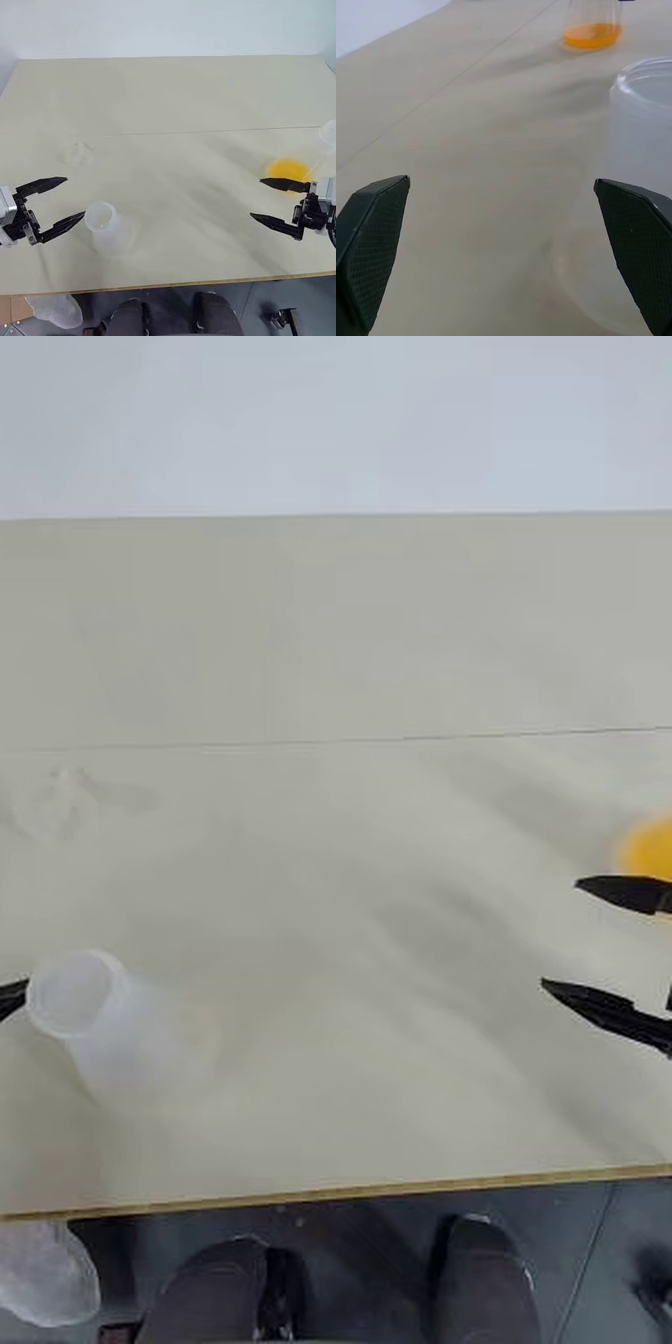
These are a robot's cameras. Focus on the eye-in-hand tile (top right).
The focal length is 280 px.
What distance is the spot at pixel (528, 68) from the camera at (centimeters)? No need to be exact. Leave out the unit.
41
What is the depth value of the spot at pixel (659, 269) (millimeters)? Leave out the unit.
69
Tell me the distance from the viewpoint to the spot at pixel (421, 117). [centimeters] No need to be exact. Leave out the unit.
34
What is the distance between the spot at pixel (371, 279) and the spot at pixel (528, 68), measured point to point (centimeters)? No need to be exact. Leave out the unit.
39
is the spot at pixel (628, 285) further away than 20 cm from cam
Nope
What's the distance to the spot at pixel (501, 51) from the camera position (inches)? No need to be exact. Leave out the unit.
18
